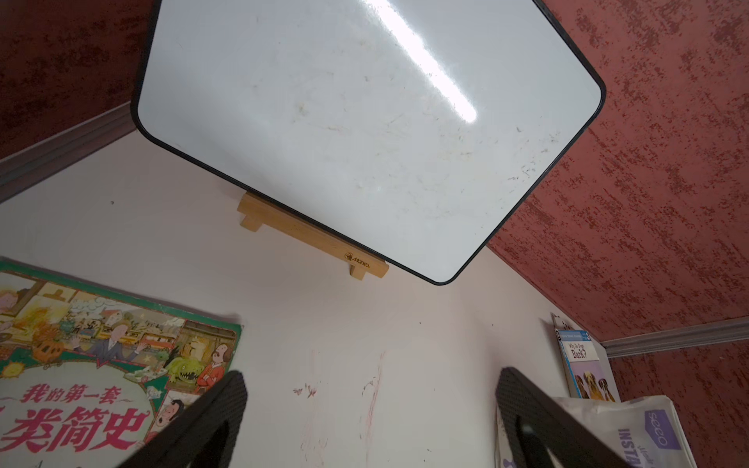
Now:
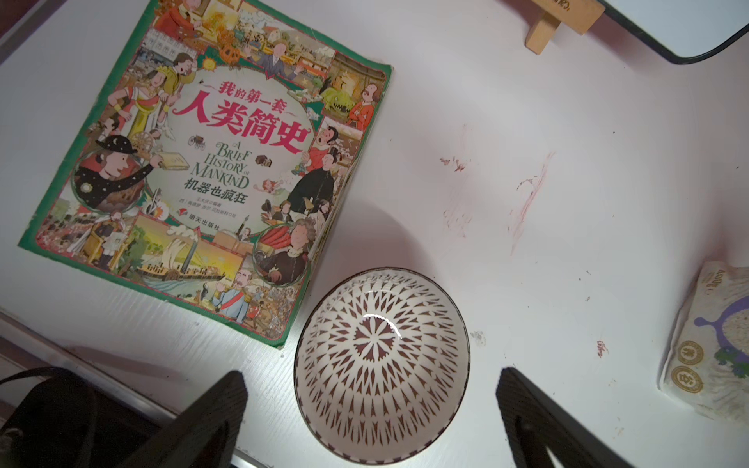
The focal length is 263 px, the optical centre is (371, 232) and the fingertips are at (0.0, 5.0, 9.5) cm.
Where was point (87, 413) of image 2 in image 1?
out of view
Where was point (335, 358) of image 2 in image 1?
out of view
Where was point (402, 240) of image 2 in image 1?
out of view
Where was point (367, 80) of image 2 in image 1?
[218, 341]
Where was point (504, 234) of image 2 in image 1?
[358, 444]
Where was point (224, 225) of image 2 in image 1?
out of view
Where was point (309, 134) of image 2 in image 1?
[147, 418]
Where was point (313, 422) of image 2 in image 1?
out of view
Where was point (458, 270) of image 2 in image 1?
out of view
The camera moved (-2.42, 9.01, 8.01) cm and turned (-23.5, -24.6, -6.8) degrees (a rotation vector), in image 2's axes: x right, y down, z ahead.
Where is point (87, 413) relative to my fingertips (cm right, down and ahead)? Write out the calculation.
In image 1: out of view, so can't triangulate
Depth: about 17.5 cm
Right of the camera: about -19.0 cm
Down from the camera: about 11.3 cm
Offset = (right, down, depth) - fingertips = (-19.0, 11.3, 17.5) - (0.0, 5.0, 9.5) = (-19.0, 6.3, 8.0) cm
Between the fingers? no
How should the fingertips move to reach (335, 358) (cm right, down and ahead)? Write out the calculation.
In image 1: out of view, so can't triangulate
Depth: about 20.0 cm
Right of the camera: about -2.8 cm
Down from the camera: about 9.0 cm
Offset = (right, down, depth) - fingertips = (-2.8, 9.0, 20.0) - (0.0, 5.0, 9.5) = (-2.8, 4.0, 10.5) cm
Between the fingers? no
